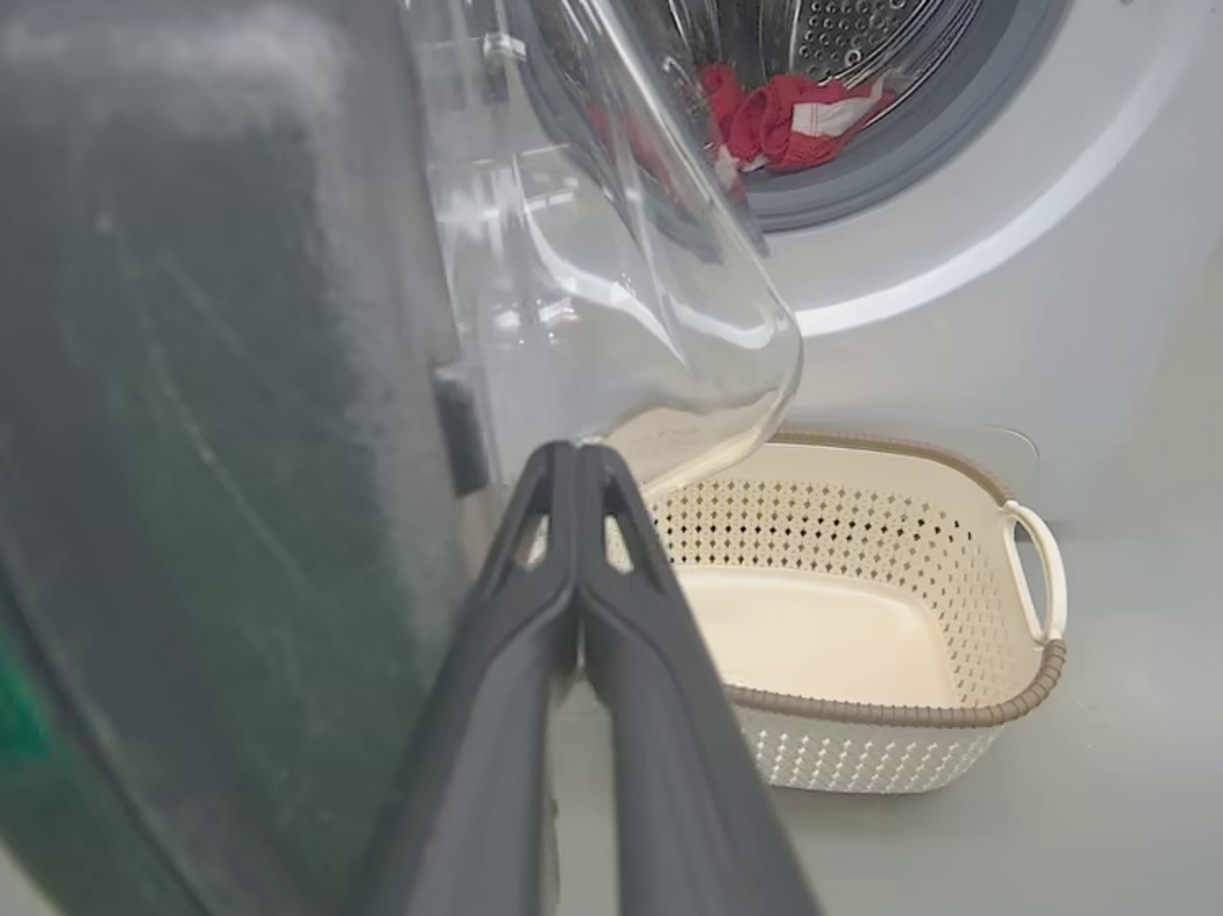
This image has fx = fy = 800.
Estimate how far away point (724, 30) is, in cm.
78.5
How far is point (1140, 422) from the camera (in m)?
0.789
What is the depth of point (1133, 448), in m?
0.761
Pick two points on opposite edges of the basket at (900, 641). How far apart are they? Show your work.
Physical span ≈ 23.8 cm
Endpoints: (813, 437), (958, 777)
Apparent span = √((958 - 813)² + (777 - 437)²) = 370 px
